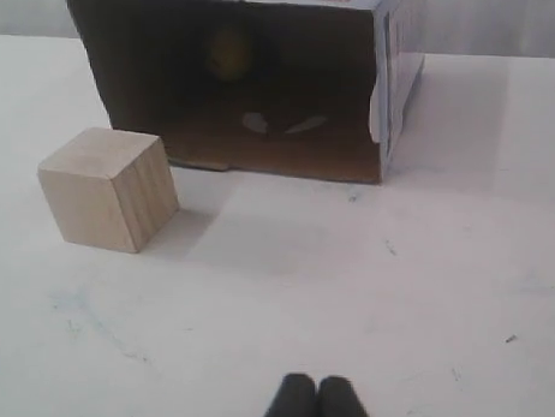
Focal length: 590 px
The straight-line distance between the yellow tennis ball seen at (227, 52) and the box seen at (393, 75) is 23.0 centimeters.
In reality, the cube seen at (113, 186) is 8.5 centimeters wide.
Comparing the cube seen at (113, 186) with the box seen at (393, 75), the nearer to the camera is the cube.
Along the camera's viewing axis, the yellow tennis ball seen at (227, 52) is 61.3 centimeters out.
